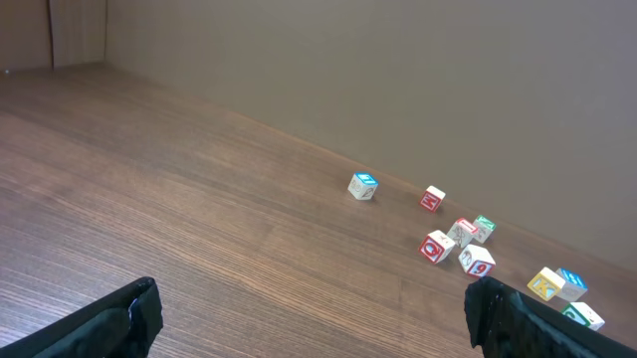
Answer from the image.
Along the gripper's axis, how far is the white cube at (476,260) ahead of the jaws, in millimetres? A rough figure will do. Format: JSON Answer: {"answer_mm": 263}
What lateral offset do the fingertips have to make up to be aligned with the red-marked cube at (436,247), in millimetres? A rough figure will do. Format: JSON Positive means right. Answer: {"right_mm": 153}
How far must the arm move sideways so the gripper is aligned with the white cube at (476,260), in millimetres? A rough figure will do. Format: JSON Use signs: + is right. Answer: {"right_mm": 205}
